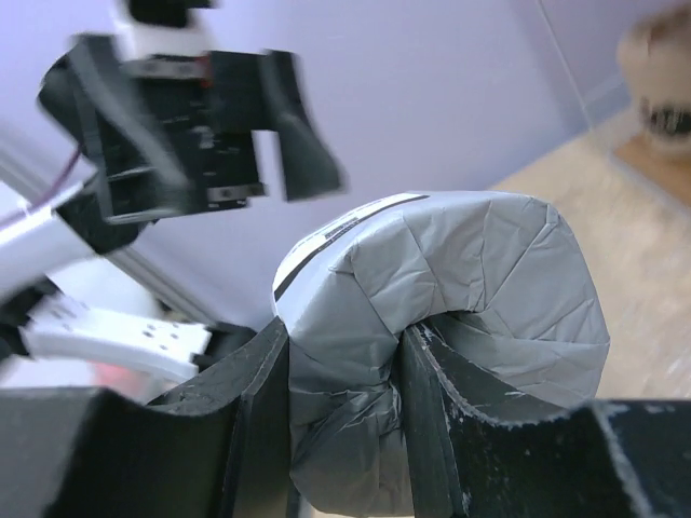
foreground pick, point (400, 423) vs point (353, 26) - Point (400, 423)
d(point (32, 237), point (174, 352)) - 18.1 cm
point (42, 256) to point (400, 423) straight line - 41.6 cm
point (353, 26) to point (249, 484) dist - 57.9 cm
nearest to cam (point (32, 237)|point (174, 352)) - Point (32, 237)
